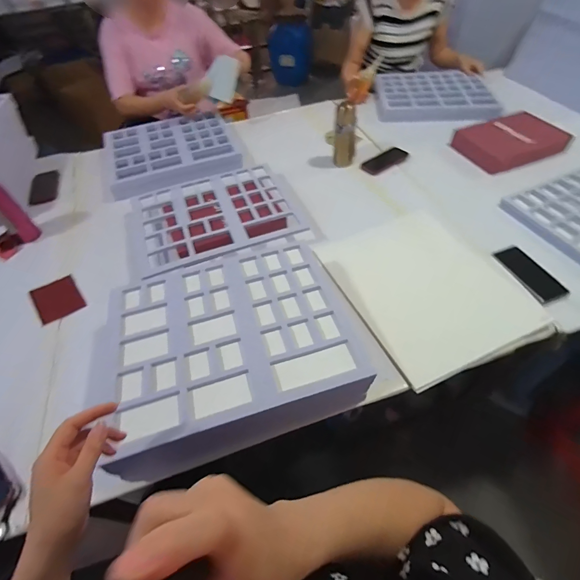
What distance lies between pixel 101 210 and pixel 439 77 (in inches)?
58.15

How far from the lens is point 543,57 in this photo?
148.4 cm

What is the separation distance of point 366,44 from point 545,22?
2.553 feet

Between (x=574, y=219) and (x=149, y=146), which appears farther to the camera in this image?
(x=149, y=146)

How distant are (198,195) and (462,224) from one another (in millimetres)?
758

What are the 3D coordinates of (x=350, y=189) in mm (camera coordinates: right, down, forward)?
(194, -324, 1042)

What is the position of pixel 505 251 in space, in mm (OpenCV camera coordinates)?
(545, -98, 820)

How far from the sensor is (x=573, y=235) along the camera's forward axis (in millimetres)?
827

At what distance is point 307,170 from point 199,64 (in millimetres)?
786

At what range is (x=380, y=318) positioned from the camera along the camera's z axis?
2.465ft

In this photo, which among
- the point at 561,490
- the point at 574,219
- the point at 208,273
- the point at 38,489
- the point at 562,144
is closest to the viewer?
the point at 38,489

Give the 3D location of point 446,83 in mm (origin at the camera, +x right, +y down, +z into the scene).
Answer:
(667, -878, 1378)

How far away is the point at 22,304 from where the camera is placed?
949 mm

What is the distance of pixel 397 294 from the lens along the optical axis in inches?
30.71

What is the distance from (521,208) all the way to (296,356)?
0.81 metres

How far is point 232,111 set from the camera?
8.431 ft

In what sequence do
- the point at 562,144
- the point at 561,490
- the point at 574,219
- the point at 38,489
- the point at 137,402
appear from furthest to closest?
the point at 561,490, the point at 562,144, the point at 574,219, the point at 137,402, the point at 38,489

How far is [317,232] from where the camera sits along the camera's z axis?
885mm

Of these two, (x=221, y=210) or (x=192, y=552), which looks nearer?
(x=192, y=552)

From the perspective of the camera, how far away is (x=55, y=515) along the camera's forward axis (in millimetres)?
320

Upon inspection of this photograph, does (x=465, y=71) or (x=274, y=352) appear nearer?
(x=274, y=352)

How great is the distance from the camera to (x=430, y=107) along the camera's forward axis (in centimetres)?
126.4

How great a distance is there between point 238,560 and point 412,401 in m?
1.19
